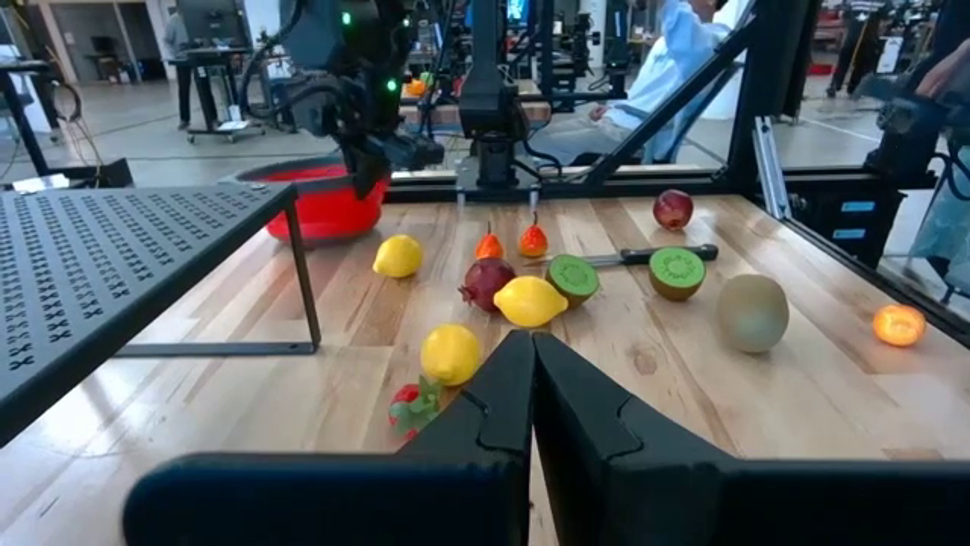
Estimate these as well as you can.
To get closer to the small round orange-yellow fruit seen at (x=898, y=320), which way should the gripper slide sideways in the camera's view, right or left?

right

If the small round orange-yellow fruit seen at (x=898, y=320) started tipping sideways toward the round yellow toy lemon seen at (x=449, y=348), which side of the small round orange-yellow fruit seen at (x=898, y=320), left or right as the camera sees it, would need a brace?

left

